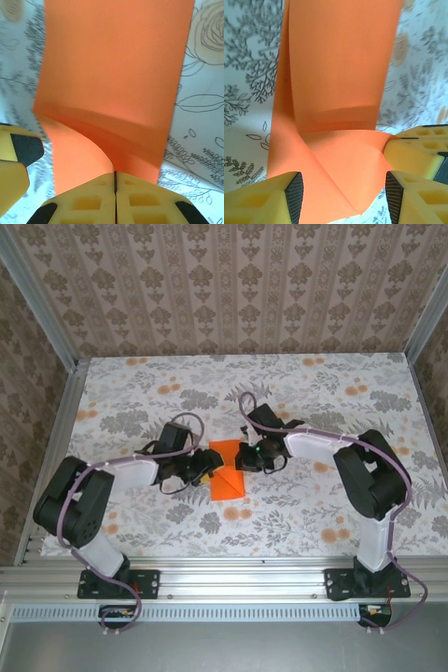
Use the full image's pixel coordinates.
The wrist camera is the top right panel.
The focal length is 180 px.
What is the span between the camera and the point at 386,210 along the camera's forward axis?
262 millimetres

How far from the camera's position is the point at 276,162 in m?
0.101

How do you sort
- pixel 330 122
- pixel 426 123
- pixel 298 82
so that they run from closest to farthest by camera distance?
1. pixel 298 82
2. pixel 330 122
3. pixel 426 123

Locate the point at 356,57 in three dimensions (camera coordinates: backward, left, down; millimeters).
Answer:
(-119, -13, -36)

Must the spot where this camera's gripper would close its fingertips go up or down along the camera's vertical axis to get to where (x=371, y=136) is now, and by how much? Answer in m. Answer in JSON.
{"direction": "up", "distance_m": 0.018}

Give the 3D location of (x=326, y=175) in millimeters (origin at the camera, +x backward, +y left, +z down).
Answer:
(-131, 7, 46)

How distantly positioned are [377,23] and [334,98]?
2.37 inches

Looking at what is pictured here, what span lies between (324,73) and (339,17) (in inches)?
1.27

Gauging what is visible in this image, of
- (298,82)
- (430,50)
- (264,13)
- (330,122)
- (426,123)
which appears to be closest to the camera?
(264,13)

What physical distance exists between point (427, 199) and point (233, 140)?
3.37 inches

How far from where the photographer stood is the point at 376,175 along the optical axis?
0.490ft

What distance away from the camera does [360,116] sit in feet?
0.465

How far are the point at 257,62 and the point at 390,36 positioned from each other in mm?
104

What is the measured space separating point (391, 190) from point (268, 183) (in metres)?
0.055

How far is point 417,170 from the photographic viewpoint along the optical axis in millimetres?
113

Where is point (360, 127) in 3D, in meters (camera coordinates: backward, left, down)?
(-0.147, -0.020, 0.013)

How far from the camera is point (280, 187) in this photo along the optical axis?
7.3 centimetres

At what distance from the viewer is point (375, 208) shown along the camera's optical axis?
0.230 m

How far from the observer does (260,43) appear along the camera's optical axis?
77mm

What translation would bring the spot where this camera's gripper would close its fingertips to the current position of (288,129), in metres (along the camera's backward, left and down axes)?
(-0.007, 0.030, -0.025)

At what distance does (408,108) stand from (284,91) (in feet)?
0.521

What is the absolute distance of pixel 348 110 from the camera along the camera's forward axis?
13.0 centimetres

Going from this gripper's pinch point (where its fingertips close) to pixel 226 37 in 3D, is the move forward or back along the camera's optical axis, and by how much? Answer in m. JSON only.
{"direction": "back", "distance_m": 0.025}

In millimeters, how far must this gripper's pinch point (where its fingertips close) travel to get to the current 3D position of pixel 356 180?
56

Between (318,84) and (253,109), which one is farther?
(318,84)

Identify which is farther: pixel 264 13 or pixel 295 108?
pixel 295 108

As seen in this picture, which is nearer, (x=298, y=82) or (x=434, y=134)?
(x=298, y=82)
